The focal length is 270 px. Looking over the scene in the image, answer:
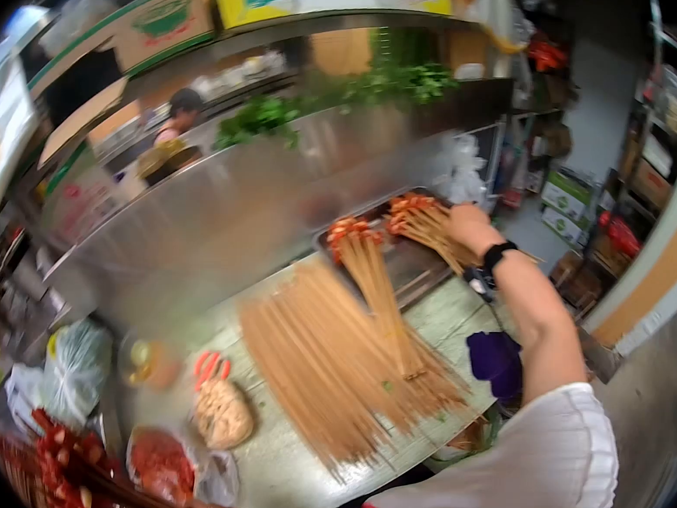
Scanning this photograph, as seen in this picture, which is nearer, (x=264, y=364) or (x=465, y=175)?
(x=264, y=364)

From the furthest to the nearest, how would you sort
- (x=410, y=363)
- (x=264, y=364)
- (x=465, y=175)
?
(x=465, y=175) → (x=264, y=364) → (x=410, y=363)

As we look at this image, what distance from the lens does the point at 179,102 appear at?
1.144 m

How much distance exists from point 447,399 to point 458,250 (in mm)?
317

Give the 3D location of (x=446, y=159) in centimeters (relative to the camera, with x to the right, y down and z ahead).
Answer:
(36.1, -31.8, 80.0)

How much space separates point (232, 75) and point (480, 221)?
214.8 centimetres

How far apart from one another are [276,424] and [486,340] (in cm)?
42.9

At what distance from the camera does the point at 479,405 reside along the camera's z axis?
1.244 ft

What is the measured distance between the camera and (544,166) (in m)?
1.659

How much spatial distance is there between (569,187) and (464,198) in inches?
57.99

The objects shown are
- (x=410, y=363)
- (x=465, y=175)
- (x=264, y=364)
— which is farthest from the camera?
(x=465, y=175)

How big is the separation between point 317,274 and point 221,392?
34.1cm

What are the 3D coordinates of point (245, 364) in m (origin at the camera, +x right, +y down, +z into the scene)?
(-0.199, 0.234, 0.509)

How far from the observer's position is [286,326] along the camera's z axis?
55.1 centimetres

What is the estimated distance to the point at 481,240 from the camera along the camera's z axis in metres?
0.387

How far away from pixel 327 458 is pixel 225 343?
1.106 ft

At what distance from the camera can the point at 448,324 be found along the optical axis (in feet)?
1.661

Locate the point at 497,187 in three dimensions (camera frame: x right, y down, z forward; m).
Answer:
(0.860, -0.364, 1.223)

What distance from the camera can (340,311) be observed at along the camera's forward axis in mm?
542

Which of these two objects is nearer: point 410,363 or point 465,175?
point 410,363

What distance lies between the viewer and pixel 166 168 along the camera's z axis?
18.92 inches

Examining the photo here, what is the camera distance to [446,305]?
54.7cm
